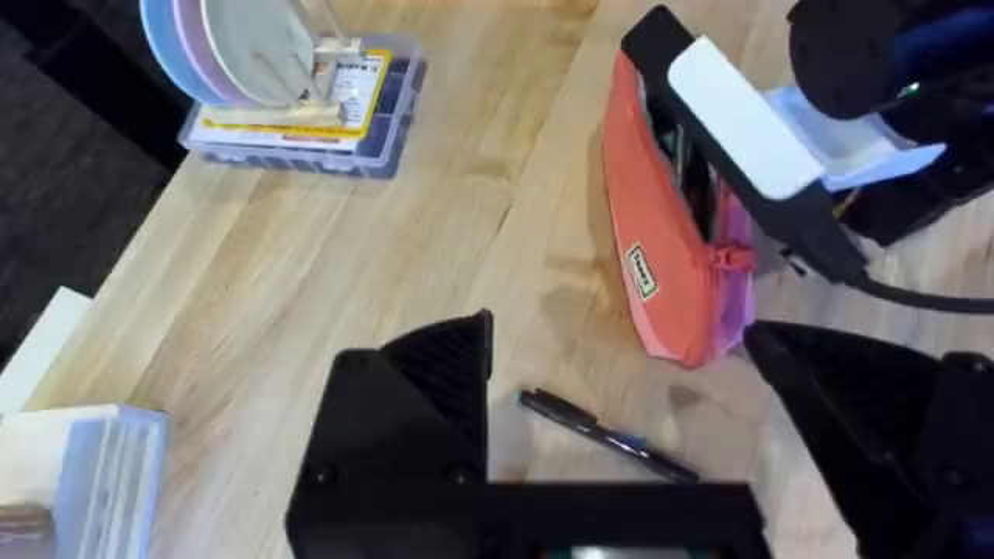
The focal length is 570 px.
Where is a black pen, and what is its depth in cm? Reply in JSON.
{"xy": [544, 402], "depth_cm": 39.4}
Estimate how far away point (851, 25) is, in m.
0.223
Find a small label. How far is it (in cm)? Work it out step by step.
Position in the image: (646, 286)
Edges: (630, 250), (651, 295)
Apparent span = √((651 − 630)² + (295 − 250)²) = 50 px
Actual span ≈ 3.6 cm
Depth = focal length × actual span / apparent span = 570 × 3.6 / 50 = 41.0 cm
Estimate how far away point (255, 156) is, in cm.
49.3
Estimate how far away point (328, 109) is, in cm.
46.5
